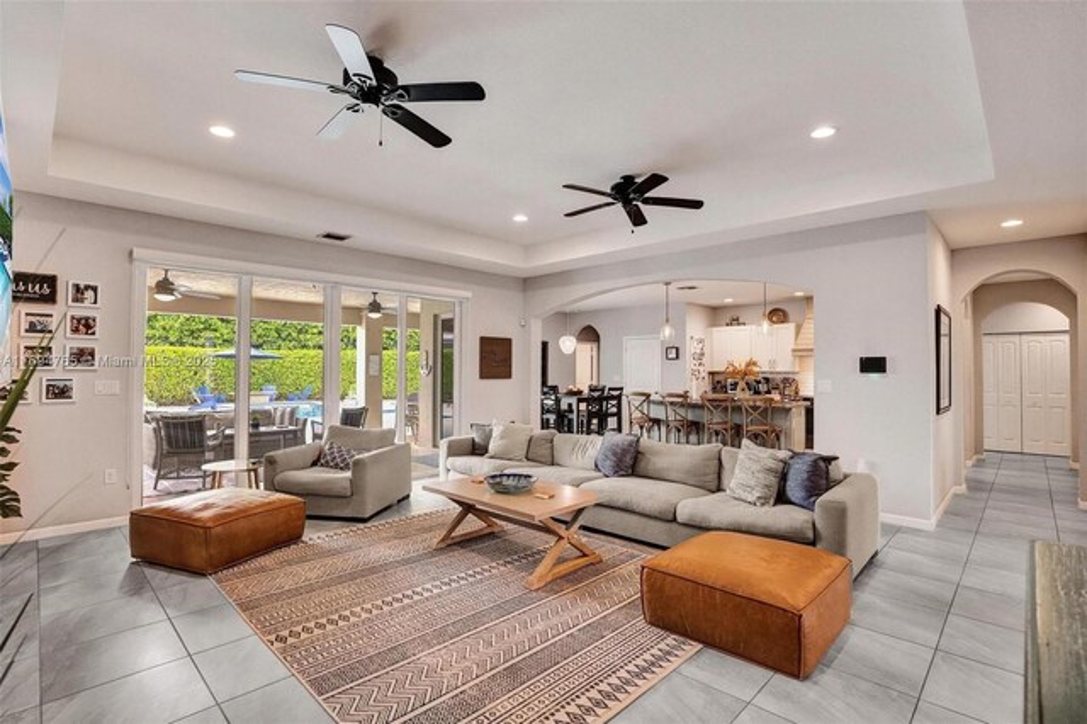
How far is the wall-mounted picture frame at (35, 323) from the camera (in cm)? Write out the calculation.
Endpoints: (20, 322), (55, 322)
Real span ≈ 27.8 cm
Span in pixels = 55 − 20 = 35 px
Focal length ≈ 560 px
Distance = focal length × real span ÷ span in pixels = 560 × 27.8 ÷ 35 = 444.8 cm
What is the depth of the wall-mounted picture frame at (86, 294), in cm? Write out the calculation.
Endpoints: (68, 294), (99, 294)
Real span ≈ 26.2 cm
Span in pixels = 99 − 68 = 31 px
Distance = focal length × real span ÷ span in pixels = 560 × 26.2 ÷ 31 = 473.3 cm
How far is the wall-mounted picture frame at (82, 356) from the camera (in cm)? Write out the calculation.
Endpoints: (67, 356), (96, 356)
Real span ≈ 24.6 cm
Span in pixels = 96 − 67 = 29 px
Distance = focal length × real span ÷ span in pixels = 560 × 24.6 ÷ 29 = 475.0 cm
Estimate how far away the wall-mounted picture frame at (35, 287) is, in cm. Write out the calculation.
Endpoints: (12, 289), (57, 288)
Real span ≈ 35.8 cm
Span in pixels = √((57 − 12)² + (289 − 288)²) = 45 px
Distance = focal length × real span ÷ span in pixels = 560 × 35.8 ÷ 45 = 445.5 cm
